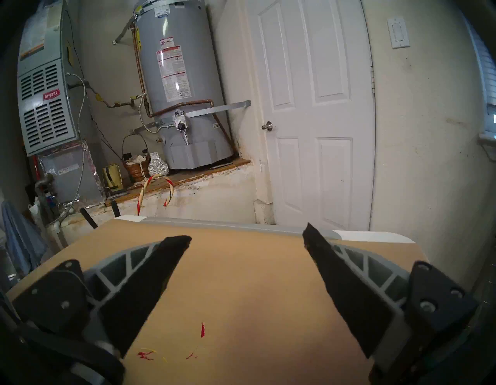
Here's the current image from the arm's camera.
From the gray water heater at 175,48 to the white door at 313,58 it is 1.000 meters.
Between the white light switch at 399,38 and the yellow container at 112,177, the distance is 1.764 meters.
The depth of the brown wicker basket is 1.429 meters.
